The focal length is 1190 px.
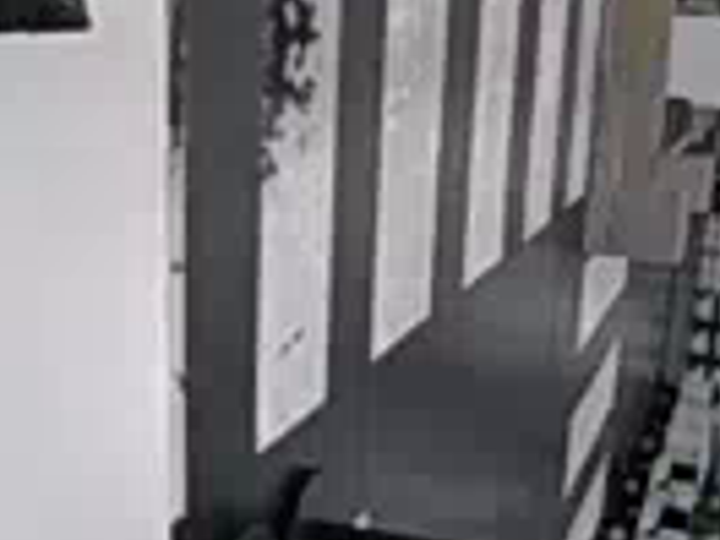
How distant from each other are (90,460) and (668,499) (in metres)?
9.644

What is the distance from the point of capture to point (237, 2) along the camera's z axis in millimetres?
2331

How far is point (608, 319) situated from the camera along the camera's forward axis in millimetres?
7883

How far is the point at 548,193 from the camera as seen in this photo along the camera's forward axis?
5.420m

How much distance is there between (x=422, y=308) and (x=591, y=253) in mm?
3096

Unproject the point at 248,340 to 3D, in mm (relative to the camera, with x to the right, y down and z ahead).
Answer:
(-229, 154, 2571)

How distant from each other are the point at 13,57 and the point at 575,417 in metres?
6.781

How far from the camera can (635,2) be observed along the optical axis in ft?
22.268

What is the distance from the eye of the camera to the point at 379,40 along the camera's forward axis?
3.077 m

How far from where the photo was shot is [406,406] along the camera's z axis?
3736mm

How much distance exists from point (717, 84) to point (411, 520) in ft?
18.134

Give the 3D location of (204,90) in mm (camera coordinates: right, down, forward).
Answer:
(-277, -331, 2250)

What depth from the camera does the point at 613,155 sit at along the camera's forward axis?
6597 mm

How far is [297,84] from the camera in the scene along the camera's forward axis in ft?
8.628

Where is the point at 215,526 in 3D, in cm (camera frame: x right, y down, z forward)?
(-29.6, 54.4, 253.3)

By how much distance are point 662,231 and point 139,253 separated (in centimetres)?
626.4

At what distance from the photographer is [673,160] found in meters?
8.088
